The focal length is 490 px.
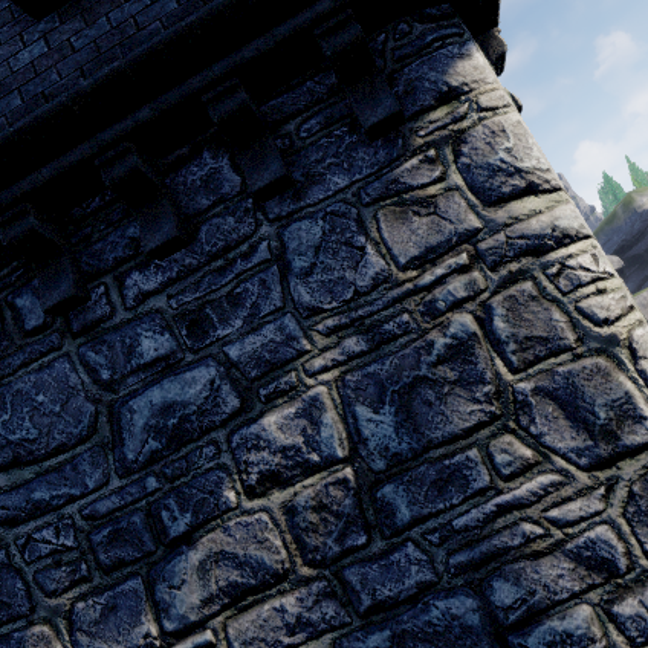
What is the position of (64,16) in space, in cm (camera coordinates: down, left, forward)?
(-251, 206, 418)

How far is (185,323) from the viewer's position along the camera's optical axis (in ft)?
13.6

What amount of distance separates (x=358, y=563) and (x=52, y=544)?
251 centimetres

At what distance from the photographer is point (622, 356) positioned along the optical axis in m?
3.12

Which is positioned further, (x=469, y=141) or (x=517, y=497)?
(x=469, y=141)

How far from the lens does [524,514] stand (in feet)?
10.6

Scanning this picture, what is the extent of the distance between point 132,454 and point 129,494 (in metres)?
0.30

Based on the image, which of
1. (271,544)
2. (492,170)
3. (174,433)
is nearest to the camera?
(492,170)

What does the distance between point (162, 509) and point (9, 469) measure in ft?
4.73

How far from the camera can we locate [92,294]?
443cm

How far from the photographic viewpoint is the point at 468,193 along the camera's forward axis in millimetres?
3542

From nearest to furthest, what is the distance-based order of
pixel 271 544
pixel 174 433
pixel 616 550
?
pixel 616 550, pixel 271 544, pixel 174 433

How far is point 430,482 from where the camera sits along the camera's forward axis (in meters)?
3.44

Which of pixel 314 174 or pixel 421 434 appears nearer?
pixel 421 434

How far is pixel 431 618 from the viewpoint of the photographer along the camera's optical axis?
336 centimetres

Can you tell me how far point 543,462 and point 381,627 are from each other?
1609mm

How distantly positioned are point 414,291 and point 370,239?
1.76 ft

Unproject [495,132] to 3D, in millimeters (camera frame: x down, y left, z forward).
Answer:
(-1466, -1319, 3541)

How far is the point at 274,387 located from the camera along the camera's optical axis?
12.7 ft

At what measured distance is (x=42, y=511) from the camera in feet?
14.3

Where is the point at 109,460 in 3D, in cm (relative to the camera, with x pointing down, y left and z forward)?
(109, 168, 422)

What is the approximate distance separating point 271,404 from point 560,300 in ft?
7.46

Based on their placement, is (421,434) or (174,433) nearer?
(421,434)
